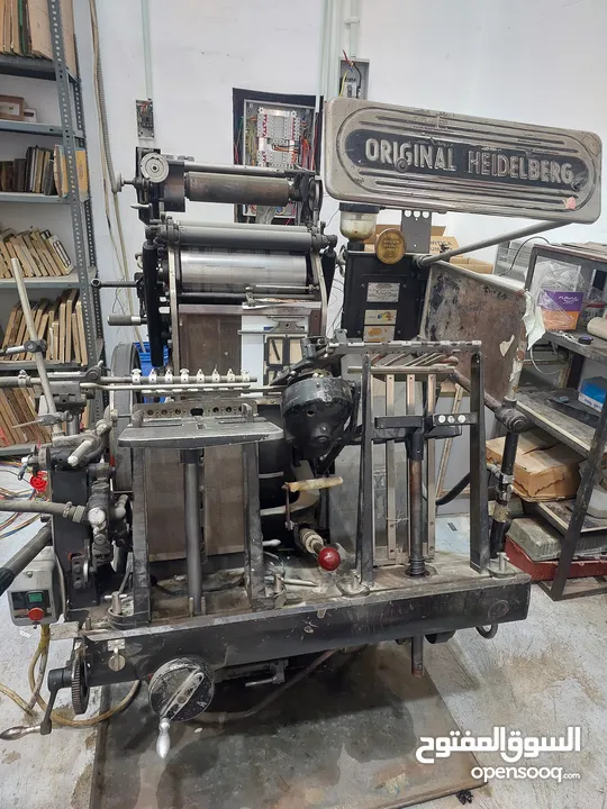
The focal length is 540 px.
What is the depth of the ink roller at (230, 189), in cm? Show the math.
Edges: (185, 186), (289, 193)
Actual span ~ 31.1 cm
Apparent span = sqrt((289 - 185)**2 + (193 - 186)**2) = 104 px
Depth = focal length * actual span / apparent span = 540 * 31.1 / 104 = 161.5 cm
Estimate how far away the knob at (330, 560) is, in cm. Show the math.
Edges: (329, 545), (329, 571)
Actual span ~ 6.1 cm
Apparent span = 571 - 545 = 26 px
Depth = focal length * actual span / apparent span = 540 * 6.1 / 26 = 126.7 cm
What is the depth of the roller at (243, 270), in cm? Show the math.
Edges: (180, 271), (307, 275)
Actual span ~ 36.2 cm
Apparent span = sqrt((307 - 180)**2 + (275 - 271)**2) = 127 px
Depth = focal length * actual span / apparent span = 540 * 36.2 / 127 = 153.9 cm
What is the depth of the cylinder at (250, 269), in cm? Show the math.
Edges: (180, 271), (307, 274)
Actual span ~ 36.2 cm
Apparent span = sqrt((307 - 180)**2 + (274 - 271)**2) = 127 px
Depth = focal length * actual span / apparent span = 540 * 36.2 / 127 = 153.9 cm
